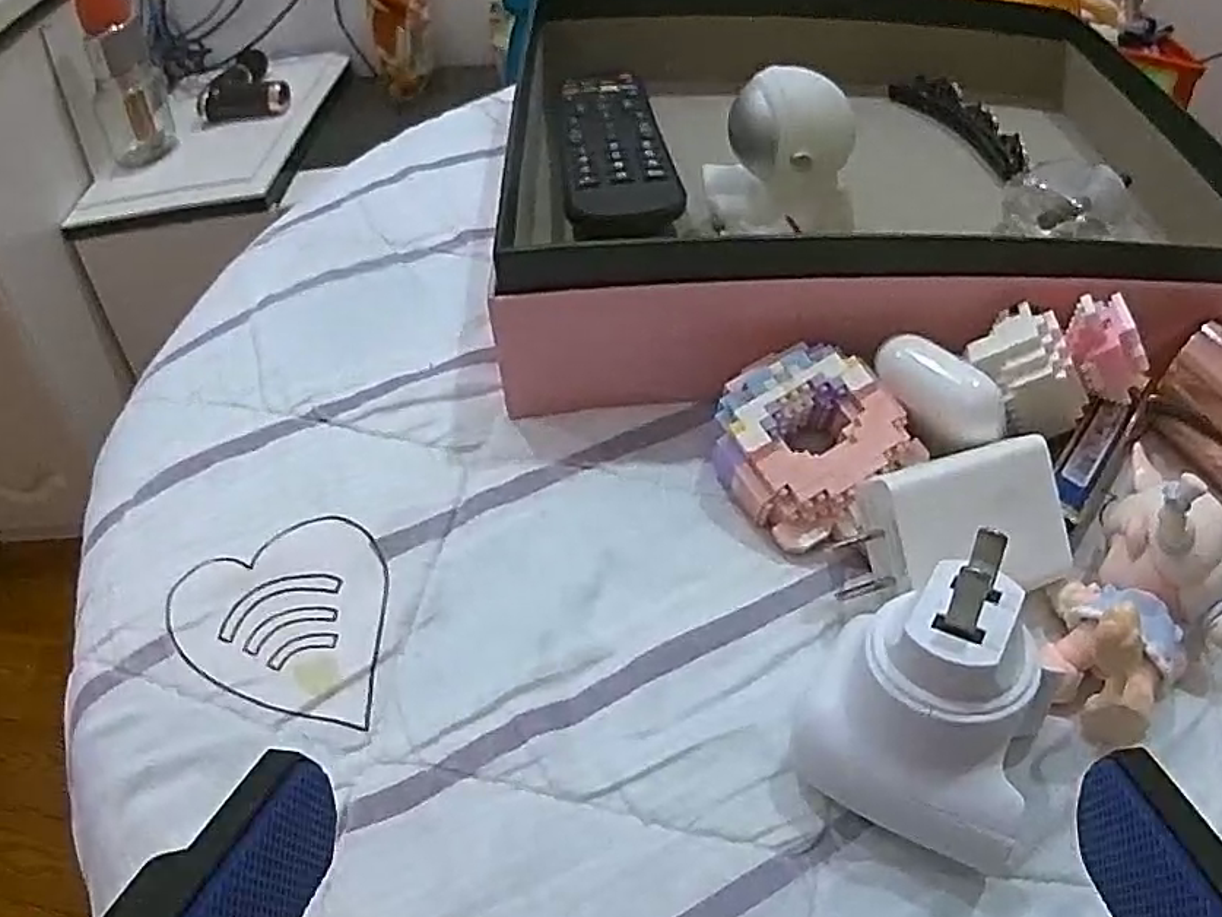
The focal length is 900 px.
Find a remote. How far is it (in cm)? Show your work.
Position in the image: (619, 152)
Edges: (560, 165), (667, 149)
Span in the image = sqrt((667 - 560)^2 + (165 - 149)^2) = 108 px
Physical span ≈ 4.2 cm
Distance from the camera = focal length * physical span / span in the image = 900 * 4.2 / 108 = 35.0 cm
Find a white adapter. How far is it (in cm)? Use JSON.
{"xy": [977, 503], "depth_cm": 21.9}
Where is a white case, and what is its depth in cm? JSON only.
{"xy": [940, 386], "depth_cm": 24.0}
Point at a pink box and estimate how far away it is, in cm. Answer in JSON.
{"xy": [867, 327], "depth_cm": 25.8}
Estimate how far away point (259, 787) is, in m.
0.09
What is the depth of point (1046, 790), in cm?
19.5
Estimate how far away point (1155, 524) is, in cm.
21.1
